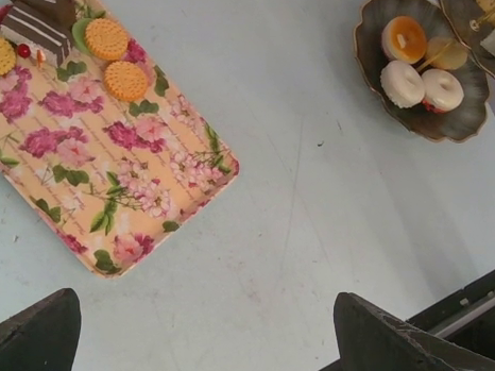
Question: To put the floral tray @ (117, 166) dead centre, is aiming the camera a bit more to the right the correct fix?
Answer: no

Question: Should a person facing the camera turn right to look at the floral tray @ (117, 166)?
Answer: yes

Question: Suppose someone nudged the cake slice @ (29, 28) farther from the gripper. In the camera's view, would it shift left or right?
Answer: left

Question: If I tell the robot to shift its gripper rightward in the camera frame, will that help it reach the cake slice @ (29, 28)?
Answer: no

